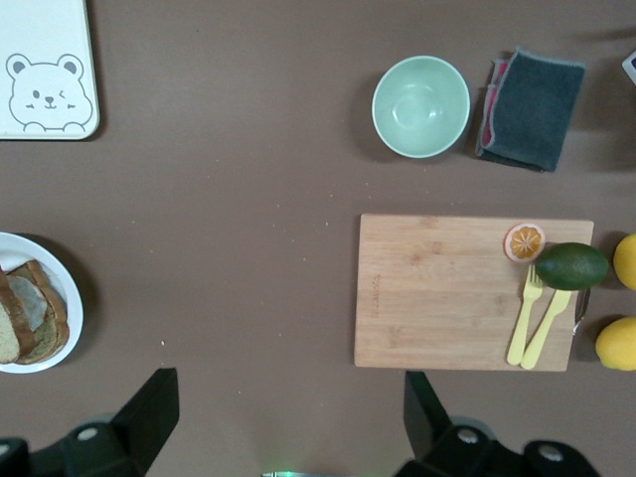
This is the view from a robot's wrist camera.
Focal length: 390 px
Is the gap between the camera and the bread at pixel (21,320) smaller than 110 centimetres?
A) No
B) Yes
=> B
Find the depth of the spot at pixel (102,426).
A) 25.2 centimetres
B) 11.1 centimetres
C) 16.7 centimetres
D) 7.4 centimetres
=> B
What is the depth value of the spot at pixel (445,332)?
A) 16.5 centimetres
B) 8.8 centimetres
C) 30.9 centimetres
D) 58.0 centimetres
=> D
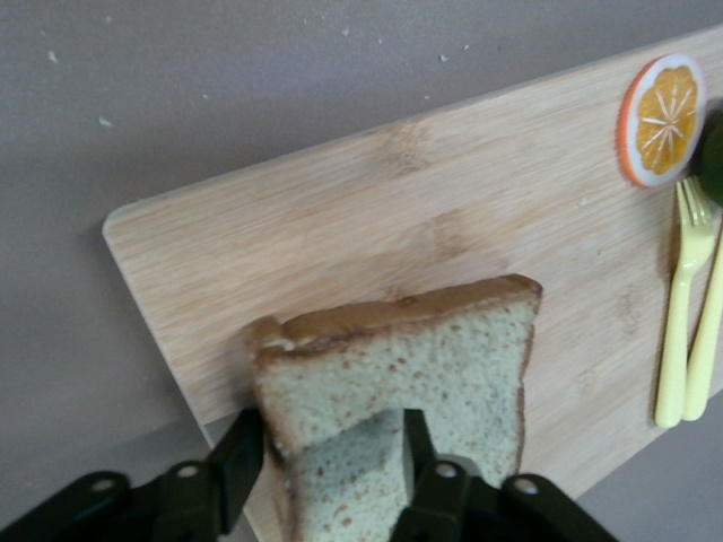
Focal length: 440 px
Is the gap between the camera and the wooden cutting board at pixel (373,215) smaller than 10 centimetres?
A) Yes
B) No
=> B
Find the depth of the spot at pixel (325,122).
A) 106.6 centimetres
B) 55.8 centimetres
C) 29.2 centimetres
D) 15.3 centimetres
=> D
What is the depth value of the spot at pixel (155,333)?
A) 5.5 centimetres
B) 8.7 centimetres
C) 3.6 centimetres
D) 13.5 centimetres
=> D
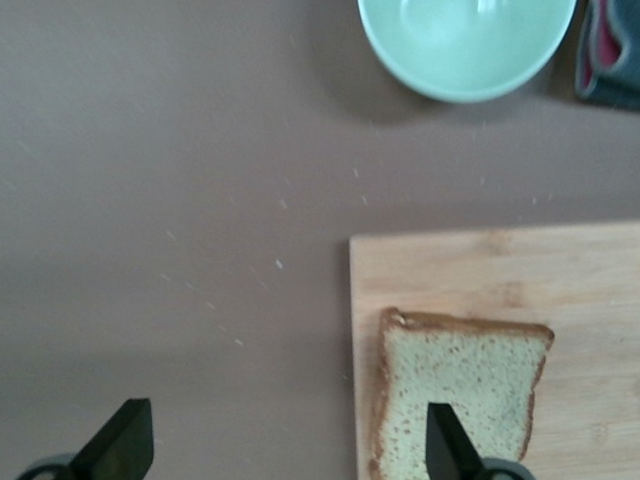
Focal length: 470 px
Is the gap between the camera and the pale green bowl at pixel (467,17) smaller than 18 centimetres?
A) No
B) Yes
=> A
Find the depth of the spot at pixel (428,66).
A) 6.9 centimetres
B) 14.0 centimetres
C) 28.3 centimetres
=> C
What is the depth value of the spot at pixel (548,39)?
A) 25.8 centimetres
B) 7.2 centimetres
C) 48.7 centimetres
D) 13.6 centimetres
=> A
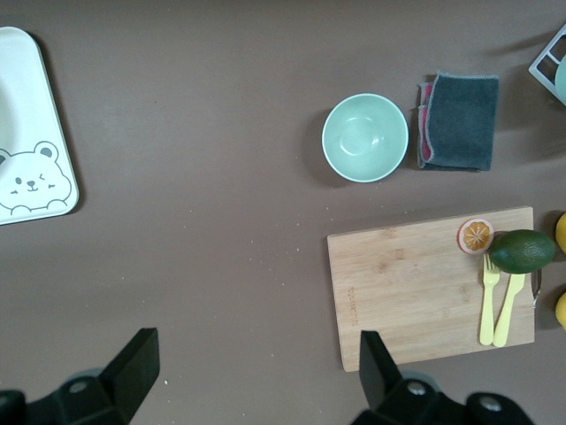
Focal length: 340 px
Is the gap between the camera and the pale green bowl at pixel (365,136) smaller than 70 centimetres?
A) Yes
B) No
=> A
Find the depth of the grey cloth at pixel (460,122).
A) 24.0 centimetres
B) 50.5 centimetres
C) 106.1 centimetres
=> B
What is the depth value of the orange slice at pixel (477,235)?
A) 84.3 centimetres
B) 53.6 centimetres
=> B
